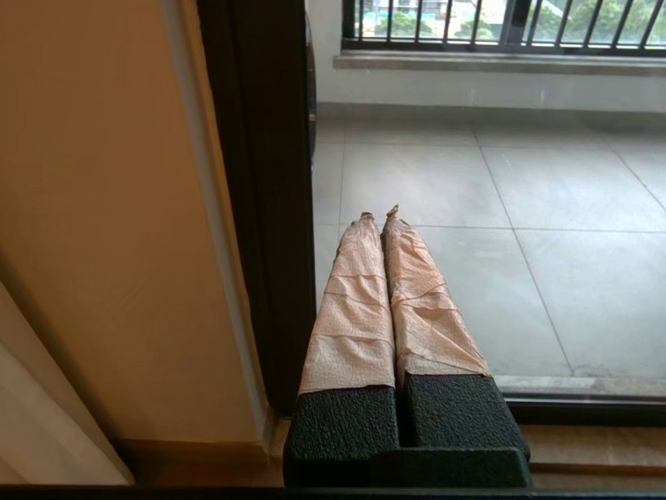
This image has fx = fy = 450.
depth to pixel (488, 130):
218.2 cm
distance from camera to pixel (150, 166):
47.8 cm
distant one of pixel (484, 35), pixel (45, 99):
pixel (484, 35)
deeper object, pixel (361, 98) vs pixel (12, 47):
pixel (361, 98)
